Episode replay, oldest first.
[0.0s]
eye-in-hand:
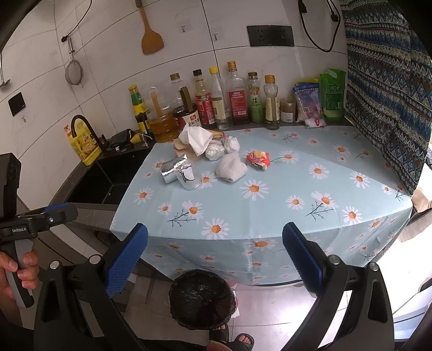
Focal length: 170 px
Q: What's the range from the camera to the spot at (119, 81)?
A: Roughly 58.3 cm
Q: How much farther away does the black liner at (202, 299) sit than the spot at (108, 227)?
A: Roughly 20.1 cm
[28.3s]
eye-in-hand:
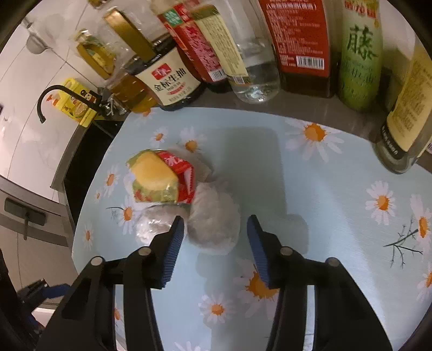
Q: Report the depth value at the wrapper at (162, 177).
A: Roughly 13.2 cm
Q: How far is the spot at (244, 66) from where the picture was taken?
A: Roughly 14.2 cm
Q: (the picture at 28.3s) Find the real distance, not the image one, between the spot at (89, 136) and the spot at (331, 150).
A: Roughly 80.6 cm
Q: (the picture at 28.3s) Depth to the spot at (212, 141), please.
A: Roughly 20.1 cm
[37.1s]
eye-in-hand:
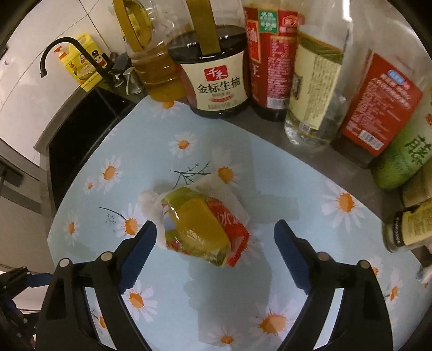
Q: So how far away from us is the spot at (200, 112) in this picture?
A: Roughly 22.6 cm
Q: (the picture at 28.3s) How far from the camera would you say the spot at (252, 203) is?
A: Roughly 15.2 cm
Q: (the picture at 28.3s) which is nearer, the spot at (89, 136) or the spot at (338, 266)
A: The spot at (338, 266)
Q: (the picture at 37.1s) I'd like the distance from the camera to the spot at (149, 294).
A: Roughly 14.7 cm
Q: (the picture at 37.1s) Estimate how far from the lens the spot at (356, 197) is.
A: Roughly 14.6 cm
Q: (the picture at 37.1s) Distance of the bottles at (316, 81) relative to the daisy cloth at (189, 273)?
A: Roughly 21.4 cm
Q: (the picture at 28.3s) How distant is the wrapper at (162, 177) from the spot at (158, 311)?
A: Roughly 16.4 cm
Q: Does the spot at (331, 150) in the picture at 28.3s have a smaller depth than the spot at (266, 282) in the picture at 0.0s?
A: Yes
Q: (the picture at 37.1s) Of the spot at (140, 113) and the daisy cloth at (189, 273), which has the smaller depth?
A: The daisy cloth at (189, 273)
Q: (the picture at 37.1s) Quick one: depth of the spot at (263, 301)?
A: Roughly 12.6 cm
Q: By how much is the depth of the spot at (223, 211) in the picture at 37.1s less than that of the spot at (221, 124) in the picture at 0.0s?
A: 50.3 cm
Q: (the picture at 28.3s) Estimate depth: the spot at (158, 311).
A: Roughly 14.1 cm
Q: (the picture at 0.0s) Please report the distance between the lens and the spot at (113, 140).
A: Roughly 74.7 cm
